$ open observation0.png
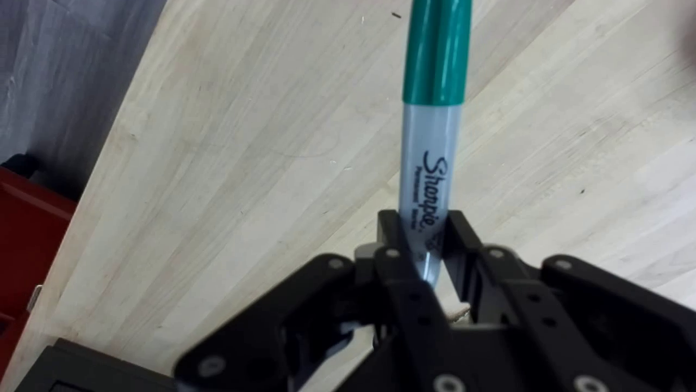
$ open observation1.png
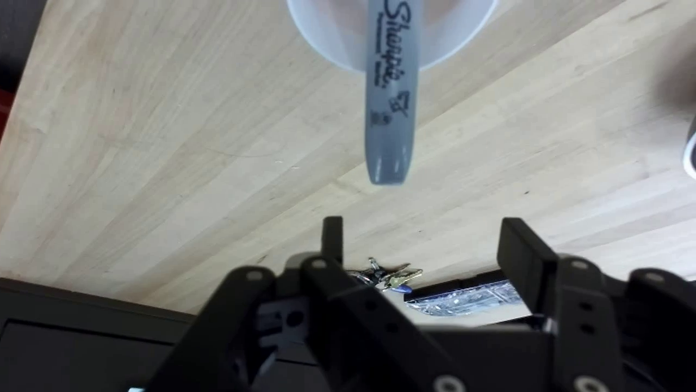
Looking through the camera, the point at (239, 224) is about 17 in away.
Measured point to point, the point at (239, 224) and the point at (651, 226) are 19 in apart.
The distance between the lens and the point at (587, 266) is 5 in.
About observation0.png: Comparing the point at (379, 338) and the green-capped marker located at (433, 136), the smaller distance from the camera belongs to the point at (379, 338).
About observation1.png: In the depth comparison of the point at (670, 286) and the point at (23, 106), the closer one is the point at (670, 286).
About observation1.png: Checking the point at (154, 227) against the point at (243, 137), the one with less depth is the point at (243, 137).
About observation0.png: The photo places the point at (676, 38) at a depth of 12 in.
